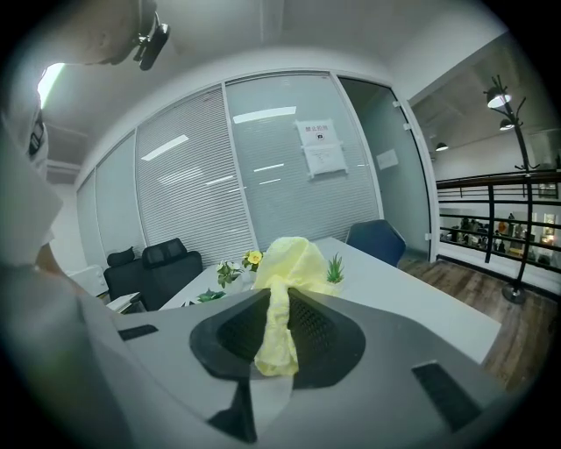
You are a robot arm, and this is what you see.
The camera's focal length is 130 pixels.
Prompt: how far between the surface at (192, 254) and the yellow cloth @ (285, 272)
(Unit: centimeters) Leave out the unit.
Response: 104

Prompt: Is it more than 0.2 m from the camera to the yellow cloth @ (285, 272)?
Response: No

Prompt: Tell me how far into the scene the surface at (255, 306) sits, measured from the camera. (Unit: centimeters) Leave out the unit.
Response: 8

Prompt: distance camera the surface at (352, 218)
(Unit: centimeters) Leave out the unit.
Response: 100

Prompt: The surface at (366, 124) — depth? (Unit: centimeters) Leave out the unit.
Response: 149

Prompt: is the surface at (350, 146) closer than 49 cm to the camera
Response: No

